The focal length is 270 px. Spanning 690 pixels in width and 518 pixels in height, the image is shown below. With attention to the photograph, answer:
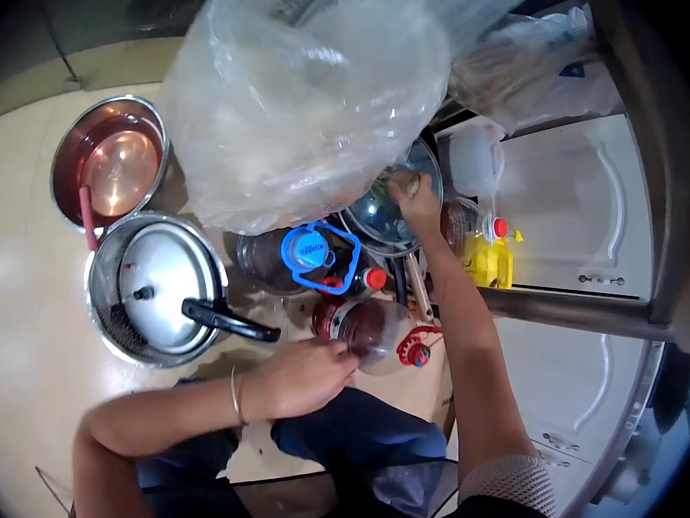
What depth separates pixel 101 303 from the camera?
1.177 feet

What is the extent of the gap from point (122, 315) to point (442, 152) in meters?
0.979

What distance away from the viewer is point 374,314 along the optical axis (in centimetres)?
55.1

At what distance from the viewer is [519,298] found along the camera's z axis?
1.185ft

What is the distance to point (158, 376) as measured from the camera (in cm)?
50.0

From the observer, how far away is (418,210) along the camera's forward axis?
40.0 centimetres

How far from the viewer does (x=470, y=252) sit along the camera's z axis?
0.647m

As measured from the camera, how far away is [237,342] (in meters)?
0.582

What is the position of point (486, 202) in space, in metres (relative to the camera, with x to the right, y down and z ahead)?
(0.457, -0.182, 0.749)

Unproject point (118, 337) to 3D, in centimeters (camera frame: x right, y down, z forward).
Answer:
(-47.2, 16.4, 38.6)

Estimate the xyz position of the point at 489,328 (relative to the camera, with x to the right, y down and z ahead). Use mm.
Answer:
(186, 86, 294)

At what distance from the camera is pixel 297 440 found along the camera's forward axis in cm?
50.7

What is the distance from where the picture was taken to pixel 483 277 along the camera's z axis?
0.659 m

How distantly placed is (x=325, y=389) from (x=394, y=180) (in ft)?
1.183
